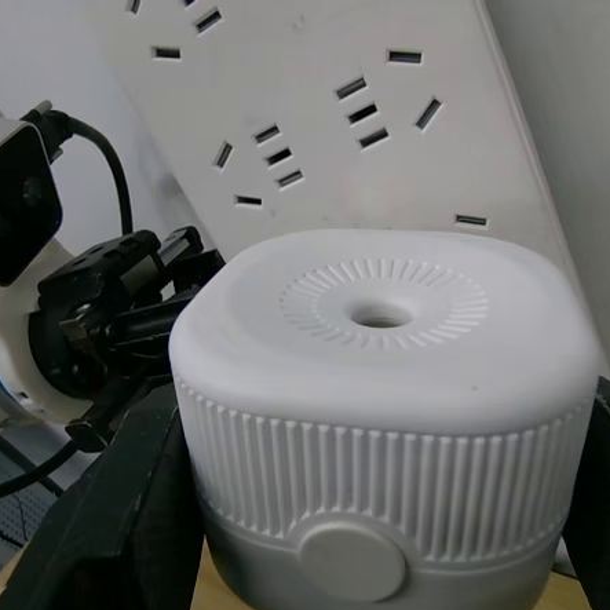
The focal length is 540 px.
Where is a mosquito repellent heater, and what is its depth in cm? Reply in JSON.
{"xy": [386, 422], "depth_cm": 5.8}
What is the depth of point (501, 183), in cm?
12.5
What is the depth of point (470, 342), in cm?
6.8
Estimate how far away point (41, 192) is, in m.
0.178
